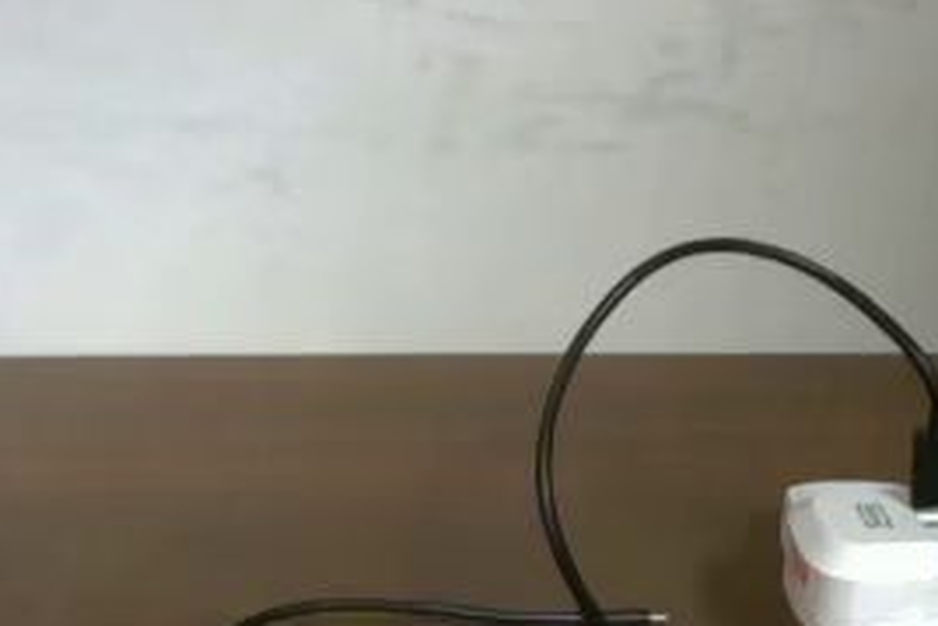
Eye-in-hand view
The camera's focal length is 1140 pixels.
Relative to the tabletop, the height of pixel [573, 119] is 12.9 cm.
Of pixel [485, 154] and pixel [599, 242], pixel [599, 242] is lower.
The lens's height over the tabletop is 25.1 cm.
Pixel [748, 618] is 0.0 cm above the tabletop.
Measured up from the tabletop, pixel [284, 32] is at 17.0 cm.
